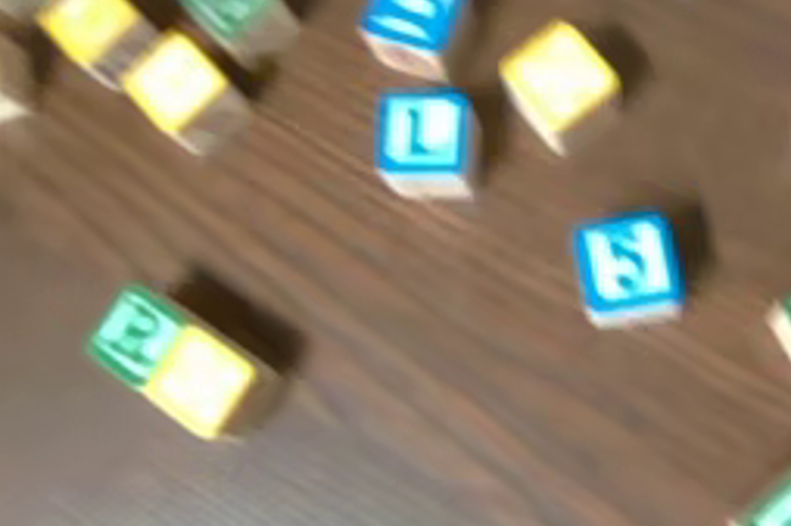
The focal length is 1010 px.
Find the distance between the yellow cube near (x=562, y=85) and the camera. Roughly is fine. Reply in plain English.
Answer: Approximately 35 centimetres.
how wide would u say the yellow cube near (x=562, y=85) is
Roughly is fine. Reply in plain English.
Answer: About 3 centimetres across.
